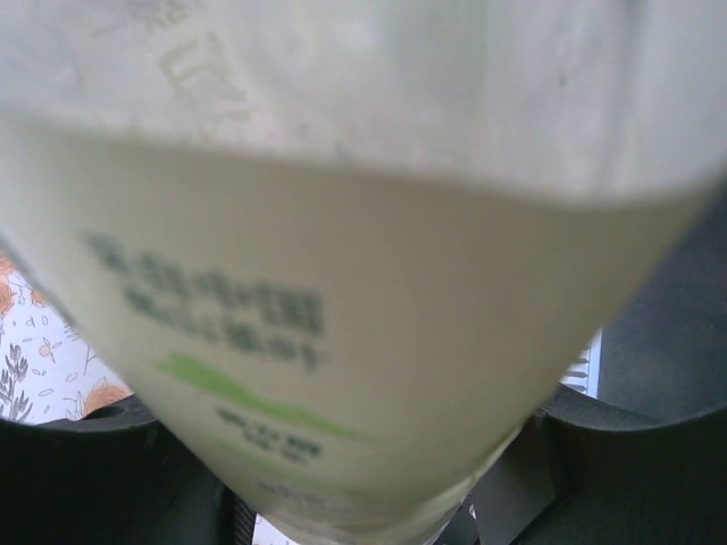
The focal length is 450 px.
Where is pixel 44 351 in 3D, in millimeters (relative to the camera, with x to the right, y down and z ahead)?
(-267, 66, 374)

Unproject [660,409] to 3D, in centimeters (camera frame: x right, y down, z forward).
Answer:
(23.4, 10.5, 34.2)

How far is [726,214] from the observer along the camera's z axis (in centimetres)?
35.6

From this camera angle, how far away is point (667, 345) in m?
0.35

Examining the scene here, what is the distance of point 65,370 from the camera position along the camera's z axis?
371mm

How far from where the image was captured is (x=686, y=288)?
0.35m

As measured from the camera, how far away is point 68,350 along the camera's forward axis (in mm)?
373

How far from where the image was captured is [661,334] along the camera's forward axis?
34.9 cm

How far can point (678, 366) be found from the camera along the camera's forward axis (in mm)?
345

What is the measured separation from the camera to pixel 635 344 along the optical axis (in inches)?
13.73

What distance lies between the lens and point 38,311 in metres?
0.38
